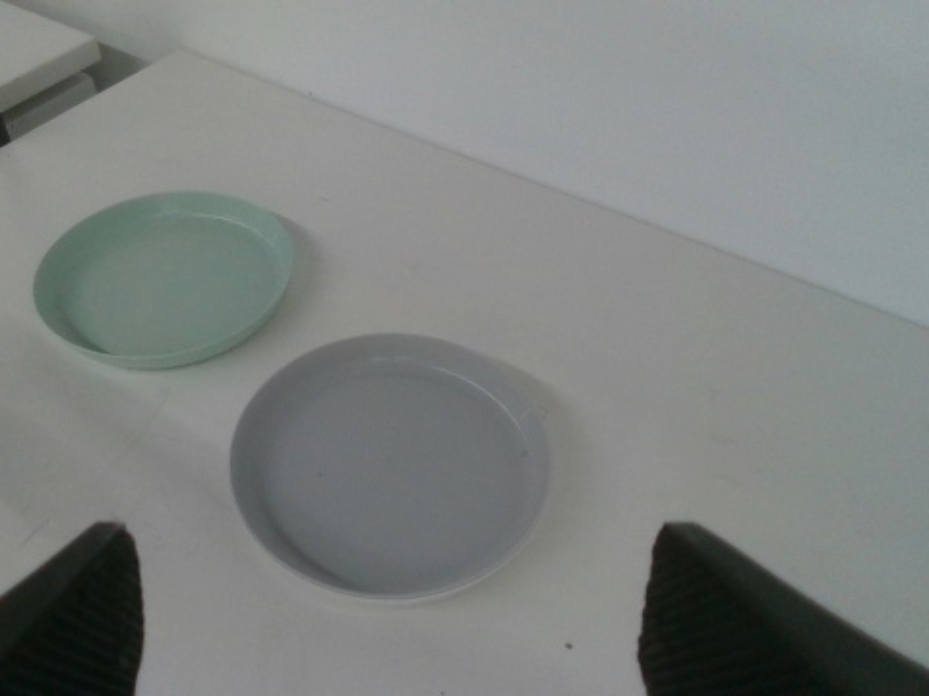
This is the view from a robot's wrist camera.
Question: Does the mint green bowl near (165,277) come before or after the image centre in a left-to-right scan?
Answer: before

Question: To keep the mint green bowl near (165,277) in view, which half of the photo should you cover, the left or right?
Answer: right

